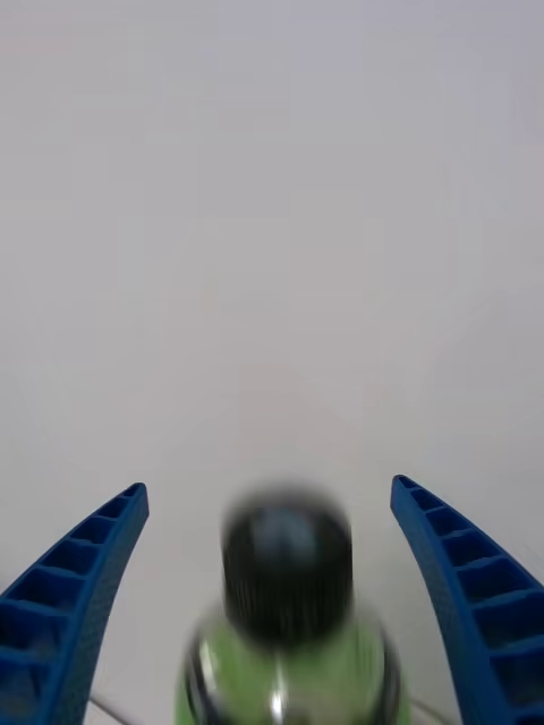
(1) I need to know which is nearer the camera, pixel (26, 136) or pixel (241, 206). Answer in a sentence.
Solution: Between pixel (26, 136) and pixel (241, 206), the one that comes first in depth is pixel (241, 206).
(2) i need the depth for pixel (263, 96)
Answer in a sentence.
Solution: Along the camera's viewing axis, pixel (263, 96) is 0.255 m out.
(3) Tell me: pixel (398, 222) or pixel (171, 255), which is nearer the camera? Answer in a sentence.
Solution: For pixel (398, 222) versus pixel (171, 255), closer to the camera is pixel (398, 222).
